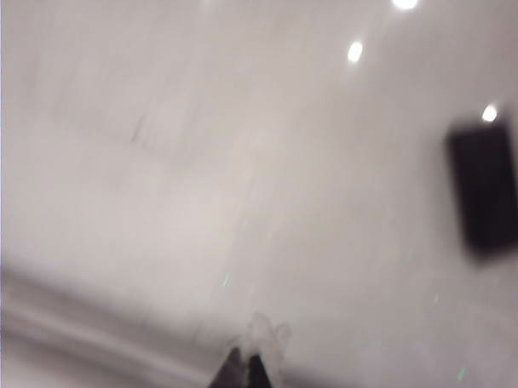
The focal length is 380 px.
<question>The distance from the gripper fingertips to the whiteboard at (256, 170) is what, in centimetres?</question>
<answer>Straight-line range from the fingertips to the whiteboard at (256, 170): 19.1 centimetres.</answer>
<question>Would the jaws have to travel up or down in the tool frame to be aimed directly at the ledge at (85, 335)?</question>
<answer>In the gripper's own frame, pointing straight at the ledge at (85, 335) requires the gripper to move down.</answer>
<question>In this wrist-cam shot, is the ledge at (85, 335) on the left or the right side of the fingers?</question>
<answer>The ledge at (85, 335) is positioned to the gripper's left.</answer>
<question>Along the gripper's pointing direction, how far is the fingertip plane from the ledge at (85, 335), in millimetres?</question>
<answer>The approach depth from the fingertips to the ledge at (85, 335) is about 120 millimetres.</answer>
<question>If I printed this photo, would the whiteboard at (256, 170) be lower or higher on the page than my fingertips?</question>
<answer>The whiteboard at (256, 170) is higher in the photo.</answer>
